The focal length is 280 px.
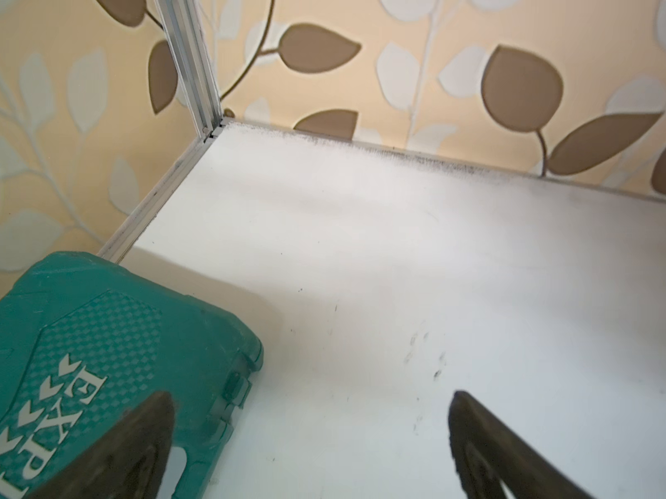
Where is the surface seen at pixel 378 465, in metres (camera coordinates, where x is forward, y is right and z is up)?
(0.196, 0.031, -0.140)

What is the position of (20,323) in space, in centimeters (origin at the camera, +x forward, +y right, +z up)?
(17.6, -21.7, -4.8)

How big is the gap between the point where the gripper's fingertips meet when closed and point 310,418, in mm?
132

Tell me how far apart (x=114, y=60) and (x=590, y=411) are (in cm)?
53.1

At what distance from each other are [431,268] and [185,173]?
0.322 metres

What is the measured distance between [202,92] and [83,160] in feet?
0.636

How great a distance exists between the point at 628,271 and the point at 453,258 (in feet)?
0.573

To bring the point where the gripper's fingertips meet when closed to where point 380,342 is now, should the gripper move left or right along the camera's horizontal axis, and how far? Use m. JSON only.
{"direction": "right", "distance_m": 0.048}

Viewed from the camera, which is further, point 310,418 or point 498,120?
point 498,120

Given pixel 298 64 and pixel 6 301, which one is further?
pixel 298 64

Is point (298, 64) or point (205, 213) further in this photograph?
point (298, 64)

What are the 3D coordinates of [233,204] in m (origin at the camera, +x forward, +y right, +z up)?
(0.327, -0.121, 0.051)

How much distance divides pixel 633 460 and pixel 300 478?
234mm

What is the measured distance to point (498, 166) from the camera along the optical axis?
0.410 m

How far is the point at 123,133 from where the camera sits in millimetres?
314

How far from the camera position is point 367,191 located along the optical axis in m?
0.352

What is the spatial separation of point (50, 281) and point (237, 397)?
166mm

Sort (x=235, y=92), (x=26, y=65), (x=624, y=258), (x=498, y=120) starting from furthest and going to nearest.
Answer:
(x=235, y=92) → (x=498, y=120) → (x=624, y=258) → (x=26, y=65)

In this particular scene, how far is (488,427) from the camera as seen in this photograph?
79 mm

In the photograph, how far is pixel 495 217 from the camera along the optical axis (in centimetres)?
34.0

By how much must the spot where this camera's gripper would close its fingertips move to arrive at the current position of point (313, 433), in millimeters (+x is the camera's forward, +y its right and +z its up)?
(108, -8, -76)

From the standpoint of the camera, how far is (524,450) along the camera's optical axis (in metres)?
0.072

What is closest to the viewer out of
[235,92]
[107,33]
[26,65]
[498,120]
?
[26,65]

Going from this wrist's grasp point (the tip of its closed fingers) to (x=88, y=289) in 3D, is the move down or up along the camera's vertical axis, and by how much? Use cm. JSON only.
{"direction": "up", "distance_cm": 2.2}

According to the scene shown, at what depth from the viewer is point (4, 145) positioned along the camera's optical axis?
0.208 m

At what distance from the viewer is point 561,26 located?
0.995 feet

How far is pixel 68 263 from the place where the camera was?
0.661ft
